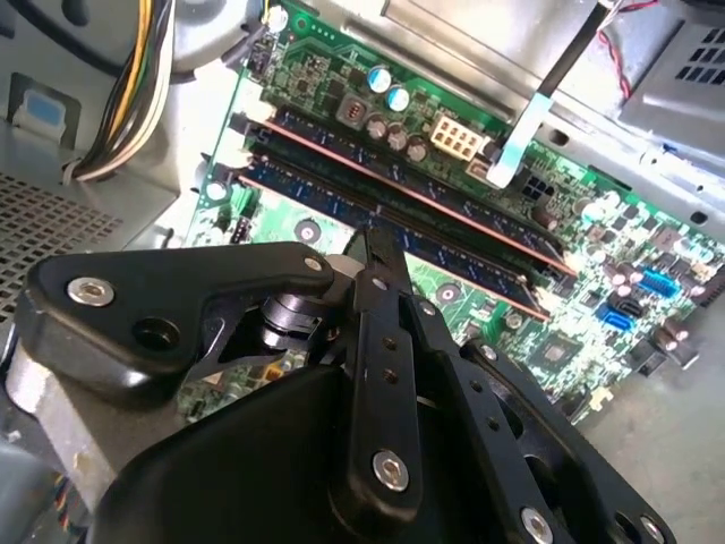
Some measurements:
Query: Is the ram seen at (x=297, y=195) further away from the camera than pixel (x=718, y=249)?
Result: Nope.
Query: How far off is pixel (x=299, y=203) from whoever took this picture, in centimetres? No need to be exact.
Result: About 17 cm.
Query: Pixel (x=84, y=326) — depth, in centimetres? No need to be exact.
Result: About 6 cm.
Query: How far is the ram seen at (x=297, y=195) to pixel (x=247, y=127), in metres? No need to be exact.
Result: About 0.03 m.
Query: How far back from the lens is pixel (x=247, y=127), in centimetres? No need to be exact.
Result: About 16 cm.
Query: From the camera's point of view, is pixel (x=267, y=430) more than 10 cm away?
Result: Nope.
